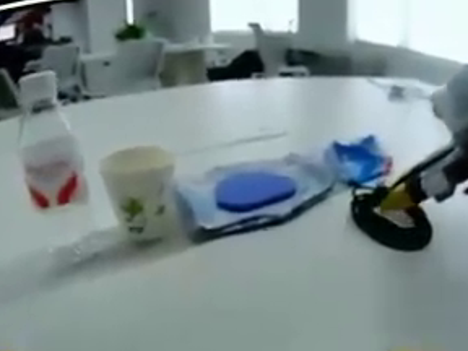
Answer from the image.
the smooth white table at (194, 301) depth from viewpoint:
11 inches.
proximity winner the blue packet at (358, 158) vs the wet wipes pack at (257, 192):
The wet wipes pack.
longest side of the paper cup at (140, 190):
4 inches.
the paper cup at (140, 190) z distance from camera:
12 inches.
